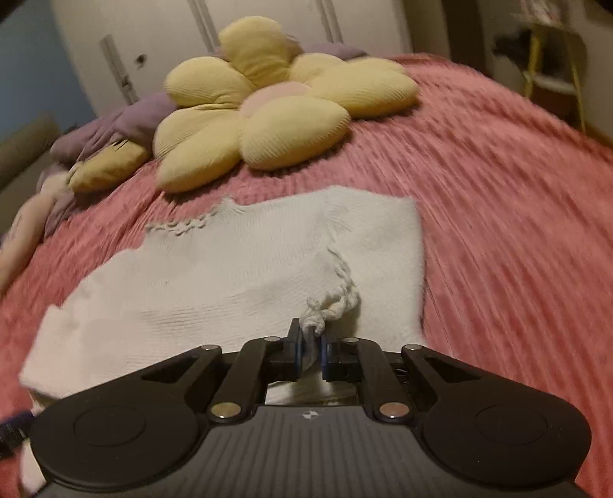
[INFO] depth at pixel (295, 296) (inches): 7.4
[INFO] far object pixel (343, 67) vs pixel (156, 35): pixel (156, 35)
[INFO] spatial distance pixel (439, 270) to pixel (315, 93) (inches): 13.8
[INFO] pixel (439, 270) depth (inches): 6.8
